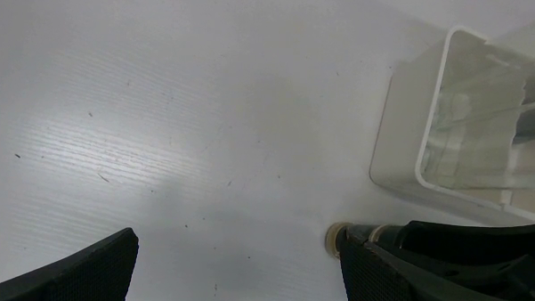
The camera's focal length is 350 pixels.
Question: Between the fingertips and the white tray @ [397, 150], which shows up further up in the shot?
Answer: The white tray @ [397, 150] is further up in the shot.

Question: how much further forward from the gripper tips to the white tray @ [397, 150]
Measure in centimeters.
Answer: That'd be 15.6 cm.

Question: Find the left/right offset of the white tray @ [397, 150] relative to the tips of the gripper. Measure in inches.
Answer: Around 5.6 in right.

